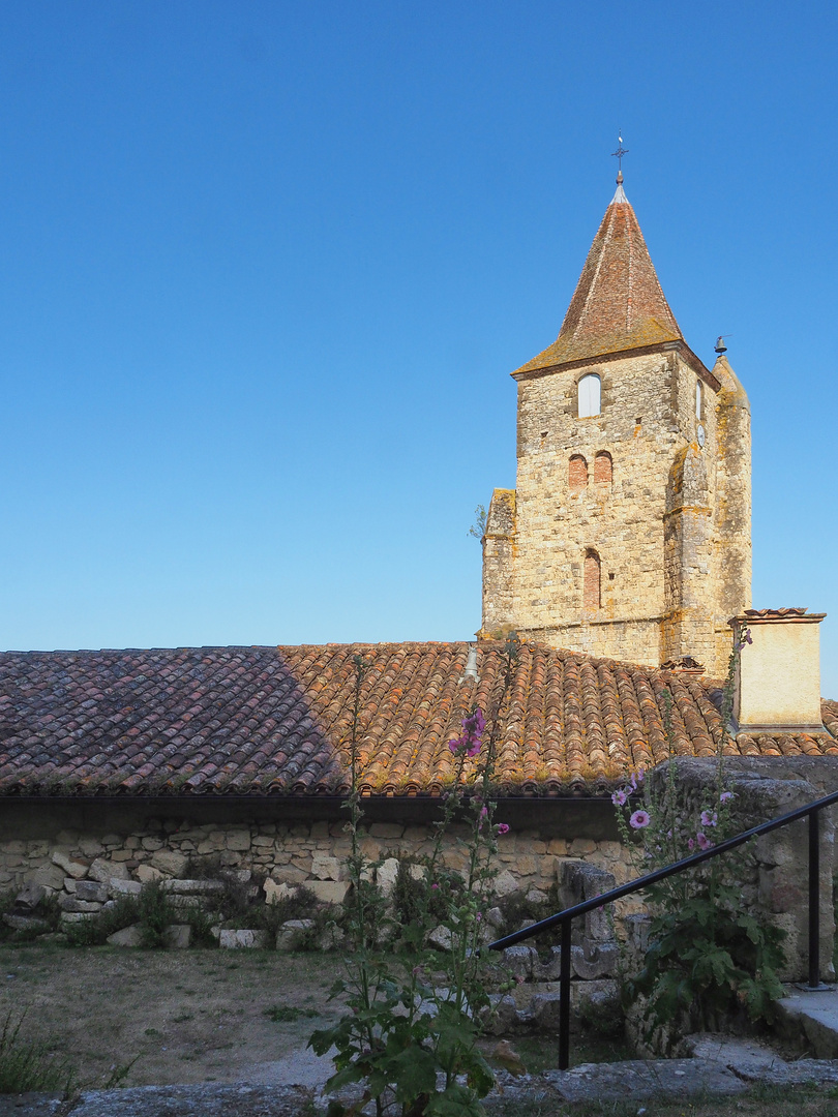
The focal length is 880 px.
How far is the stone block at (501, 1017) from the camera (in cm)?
609.8
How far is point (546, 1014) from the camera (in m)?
6.156
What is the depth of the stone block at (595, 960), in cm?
691.0
